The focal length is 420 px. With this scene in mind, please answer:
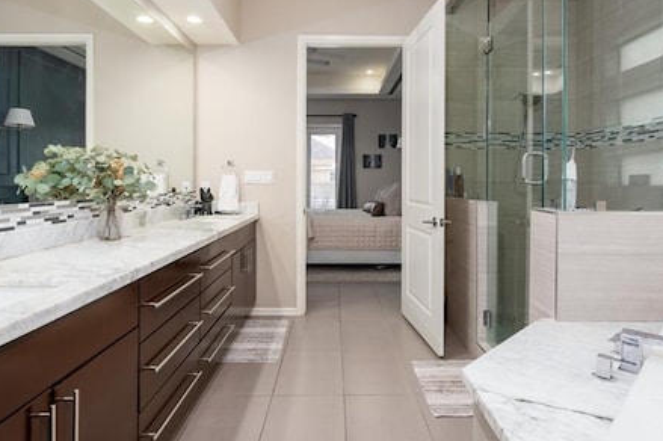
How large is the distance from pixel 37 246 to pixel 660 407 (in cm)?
214

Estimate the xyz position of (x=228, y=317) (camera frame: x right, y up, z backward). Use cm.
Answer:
(-66, -62, -282)

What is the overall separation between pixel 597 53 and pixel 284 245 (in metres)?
2.66

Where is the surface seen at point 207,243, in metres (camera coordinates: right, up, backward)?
(-0.64, -0.11, -2.23)

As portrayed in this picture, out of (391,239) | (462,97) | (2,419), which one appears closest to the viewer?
(2,419)

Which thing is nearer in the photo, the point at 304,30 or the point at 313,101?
the point at 304,30

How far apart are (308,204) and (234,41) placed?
196 inches

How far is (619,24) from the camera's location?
260 cm

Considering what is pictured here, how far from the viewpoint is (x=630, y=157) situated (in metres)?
2.50

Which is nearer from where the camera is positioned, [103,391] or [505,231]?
[103,391]

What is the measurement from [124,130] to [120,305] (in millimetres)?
1596

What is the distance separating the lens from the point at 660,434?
823 millimetres

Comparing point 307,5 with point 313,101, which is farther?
point 313,101

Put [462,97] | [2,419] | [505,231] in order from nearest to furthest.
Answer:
[2,419] → [505,231] → [462,97]

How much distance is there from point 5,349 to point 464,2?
3.36 metres

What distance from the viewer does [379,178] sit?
8.38 meters

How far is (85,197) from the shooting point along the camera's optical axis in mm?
2089

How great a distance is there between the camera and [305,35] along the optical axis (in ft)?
11.3

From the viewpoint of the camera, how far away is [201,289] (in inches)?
86.0

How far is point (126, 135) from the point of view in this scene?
261 cm

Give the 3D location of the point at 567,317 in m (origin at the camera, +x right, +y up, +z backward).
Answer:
(0.86, -0.35, -1.54)

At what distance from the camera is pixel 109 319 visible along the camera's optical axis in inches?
51.8

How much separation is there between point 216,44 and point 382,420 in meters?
3.02
